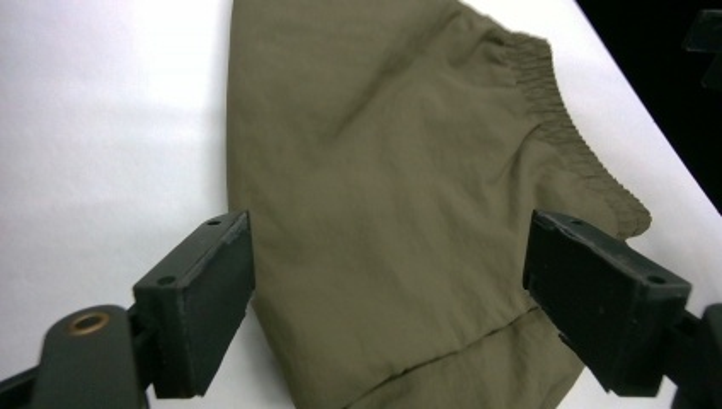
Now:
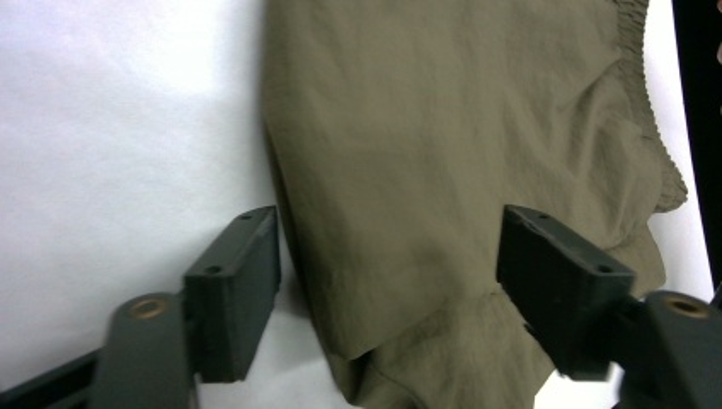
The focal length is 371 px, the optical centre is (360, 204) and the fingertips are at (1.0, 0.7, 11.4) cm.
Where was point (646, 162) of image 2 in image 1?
[587, 202]
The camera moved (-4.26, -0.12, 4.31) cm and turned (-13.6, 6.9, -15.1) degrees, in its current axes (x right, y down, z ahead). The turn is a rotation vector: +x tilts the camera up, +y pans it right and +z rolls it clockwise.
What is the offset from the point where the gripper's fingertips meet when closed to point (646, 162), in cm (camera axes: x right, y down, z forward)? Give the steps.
Same point in image 1: (587, 202)
Lens distortion: small
Corrected for the turn = (587, 202) rotated by (13.6, -6.9, 15.1) degrees = (536, 168)
Disparity in x = 536 - 646 = -110 px
Pixels from centre = 536 - 360 = 176 px
Depth = (focal length * move right - pixels from centre * move ahead) / disparity = (371 * (-4.26) - 176 * 4.31) / (-110) = (-1580.46 - 758.56) / (-110) = -2339.02 / (-110) = 21.3 cm
Right of the camera ~ 16.6 cm
Down from the camera ~ -2.5 cm
From the fingertips = (right, down, depth) - fingertips = (16.6, -2.5, 21.3) - (1.0, 0.7, 11.4) = (15.6, -3.2, 9.9) cm
Would closing now pinch that exact spot? no
